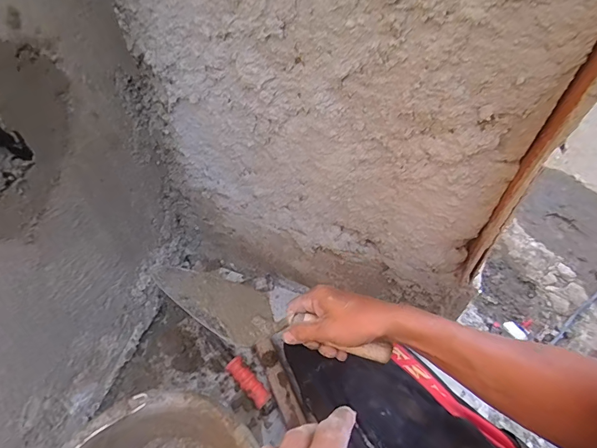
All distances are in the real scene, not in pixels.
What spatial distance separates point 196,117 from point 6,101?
8.75 inches

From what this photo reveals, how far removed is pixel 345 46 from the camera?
398mm

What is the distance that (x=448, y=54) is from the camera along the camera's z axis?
1.186 feet

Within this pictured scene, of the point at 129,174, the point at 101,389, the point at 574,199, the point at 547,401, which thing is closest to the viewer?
the point at 547,401

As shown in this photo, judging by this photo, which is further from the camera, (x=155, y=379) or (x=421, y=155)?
(x=155, y=379)

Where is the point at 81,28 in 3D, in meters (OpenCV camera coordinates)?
(-0.237, -0.214, 0.428)

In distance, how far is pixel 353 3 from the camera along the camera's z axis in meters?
0.36

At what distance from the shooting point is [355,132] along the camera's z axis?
0.47m

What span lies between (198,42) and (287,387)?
534 mm

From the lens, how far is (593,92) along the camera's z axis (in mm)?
323

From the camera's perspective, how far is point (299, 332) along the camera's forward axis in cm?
45.7

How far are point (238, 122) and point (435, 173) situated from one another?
26.3cm

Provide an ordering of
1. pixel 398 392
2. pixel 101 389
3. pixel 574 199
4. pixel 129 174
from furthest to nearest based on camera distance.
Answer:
1. pixel 574 199
2. pixel 101 389
3. pixel 129 174
4. pixel 398 392

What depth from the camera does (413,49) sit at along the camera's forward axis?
1.233ft

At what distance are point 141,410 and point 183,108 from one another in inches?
15.50

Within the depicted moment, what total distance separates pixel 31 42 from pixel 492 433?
0.67 metres

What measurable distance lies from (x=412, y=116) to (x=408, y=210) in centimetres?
15.7

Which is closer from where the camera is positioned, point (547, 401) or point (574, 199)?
point (547, 401)

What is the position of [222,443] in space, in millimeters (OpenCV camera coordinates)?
(-100, 289, 516)

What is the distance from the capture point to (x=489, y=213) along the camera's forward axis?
508 millimetres

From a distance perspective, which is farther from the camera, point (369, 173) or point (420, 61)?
point (369, 173)

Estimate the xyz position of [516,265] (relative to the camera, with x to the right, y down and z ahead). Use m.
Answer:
(0.584, 0.112, 1.051)

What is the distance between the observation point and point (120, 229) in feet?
1.92
